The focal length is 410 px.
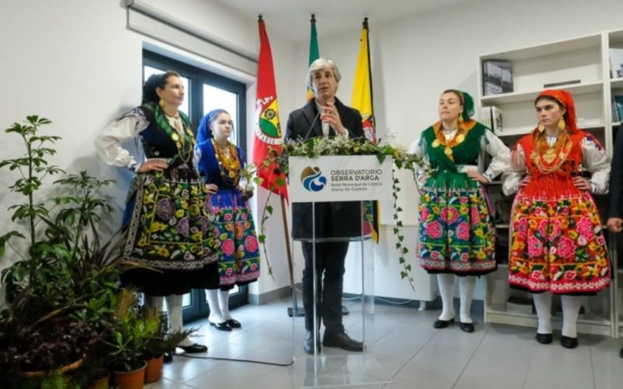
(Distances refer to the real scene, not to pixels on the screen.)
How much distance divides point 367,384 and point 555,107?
189 centimetres

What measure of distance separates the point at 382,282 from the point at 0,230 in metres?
2.51

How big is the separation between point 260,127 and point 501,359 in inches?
90.6

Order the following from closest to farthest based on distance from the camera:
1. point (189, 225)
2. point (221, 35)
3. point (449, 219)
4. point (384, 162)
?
point (384, 162), point (189, 225), point (449, 219), point (221, 35)

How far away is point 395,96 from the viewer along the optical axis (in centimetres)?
362

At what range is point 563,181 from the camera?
95.3 inches

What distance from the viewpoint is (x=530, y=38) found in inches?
122

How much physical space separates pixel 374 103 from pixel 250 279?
6.35 feet

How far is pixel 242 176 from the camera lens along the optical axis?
115 inches

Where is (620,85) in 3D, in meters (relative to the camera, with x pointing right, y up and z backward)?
(1.99, 0.71, -2.67)

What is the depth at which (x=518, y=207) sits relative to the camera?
8.37 ft

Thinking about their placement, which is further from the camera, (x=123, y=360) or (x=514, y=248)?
(x=514, y=248)

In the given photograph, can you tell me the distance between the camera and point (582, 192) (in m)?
2.40

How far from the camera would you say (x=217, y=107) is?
346 centimetres

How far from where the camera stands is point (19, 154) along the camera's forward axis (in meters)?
2.00

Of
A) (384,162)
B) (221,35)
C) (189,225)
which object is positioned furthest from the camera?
(221,35)

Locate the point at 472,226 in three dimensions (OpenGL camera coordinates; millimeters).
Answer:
(1035, -208, -2668)

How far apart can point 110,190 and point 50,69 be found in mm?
693

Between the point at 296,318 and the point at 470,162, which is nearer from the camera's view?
the point at 296,318

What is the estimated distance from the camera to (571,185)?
7.89ft

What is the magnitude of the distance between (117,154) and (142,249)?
0.52 meters

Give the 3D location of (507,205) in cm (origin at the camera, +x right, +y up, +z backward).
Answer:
(146, -8, -309)

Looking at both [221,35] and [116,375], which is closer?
[116,375]
